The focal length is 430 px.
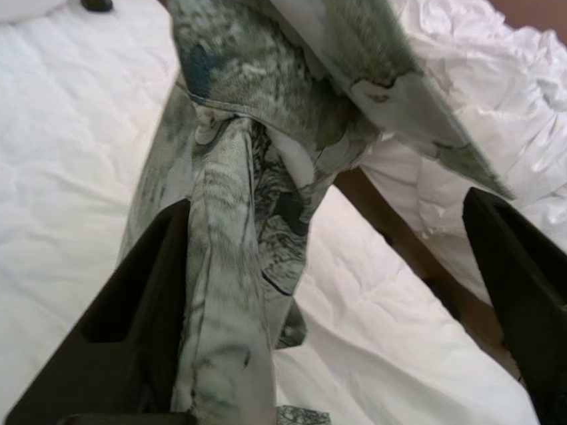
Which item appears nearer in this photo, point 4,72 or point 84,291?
point 84,291

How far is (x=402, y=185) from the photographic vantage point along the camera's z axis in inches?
47.73

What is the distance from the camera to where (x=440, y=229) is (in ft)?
3.538

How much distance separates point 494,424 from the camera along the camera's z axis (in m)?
0.497

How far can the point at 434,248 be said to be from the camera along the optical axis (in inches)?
46.15

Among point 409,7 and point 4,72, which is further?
point 409,7

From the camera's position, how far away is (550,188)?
955mm

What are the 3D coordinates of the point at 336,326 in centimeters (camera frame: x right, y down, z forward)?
(6.5, 14.1, 53.1)

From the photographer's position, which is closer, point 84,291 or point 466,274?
point 84,291

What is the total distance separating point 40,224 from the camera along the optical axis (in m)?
0.527

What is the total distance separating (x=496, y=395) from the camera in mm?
536

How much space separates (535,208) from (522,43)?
0.687 m

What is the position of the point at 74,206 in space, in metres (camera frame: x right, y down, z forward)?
(-0.266, -0.008, 0.558)

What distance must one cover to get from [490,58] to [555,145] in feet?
0.839

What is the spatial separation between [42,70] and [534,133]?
39.80 inches

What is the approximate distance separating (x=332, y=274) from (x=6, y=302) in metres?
0.384

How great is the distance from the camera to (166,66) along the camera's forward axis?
2.781ft
